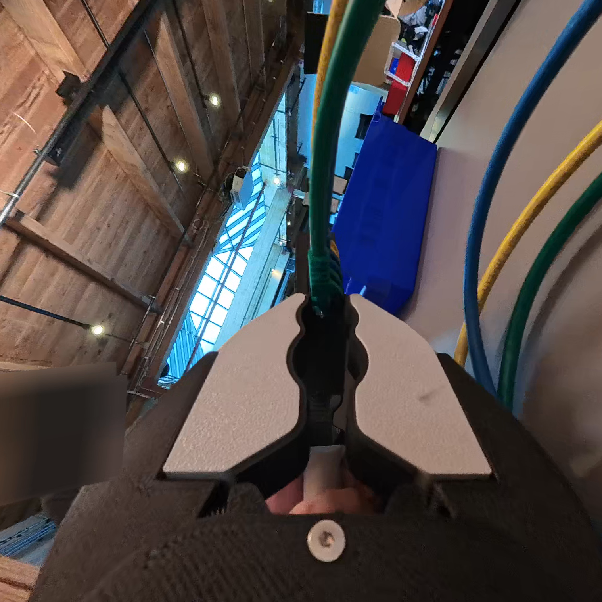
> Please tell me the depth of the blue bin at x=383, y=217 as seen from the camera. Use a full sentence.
Judging by eye, the blue bin at x=383, y=217 is 1.2 feet from the camera.
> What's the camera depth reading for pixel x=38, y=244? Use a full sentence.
Pixel x=38, y=244 lies at roughly 10.8 feet from the camera.
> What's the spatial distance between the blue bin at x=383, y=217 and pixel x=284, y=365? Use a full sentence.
Measured in 3D, the distance from the blue bin at x=383, y=217 to pixel x=284, y=365 is 1.0 feet.
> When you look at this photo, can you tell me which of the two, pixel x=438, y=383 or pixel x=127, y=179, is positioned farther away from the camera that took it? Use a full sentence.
Of the pair pixel x=438, y=383 and pixel x=127, y=179, the one farther out is pixel x=127, y=179.
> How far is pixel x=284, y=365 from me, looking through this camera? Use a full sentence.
The camera sees pixel x=284, y=365 at a depth of 0.3 feet.
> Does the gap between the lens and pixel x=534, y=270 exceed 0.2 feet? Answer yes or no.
Yes.
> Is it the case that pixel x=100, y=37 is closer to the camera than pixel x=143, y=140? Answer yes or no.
Yes.
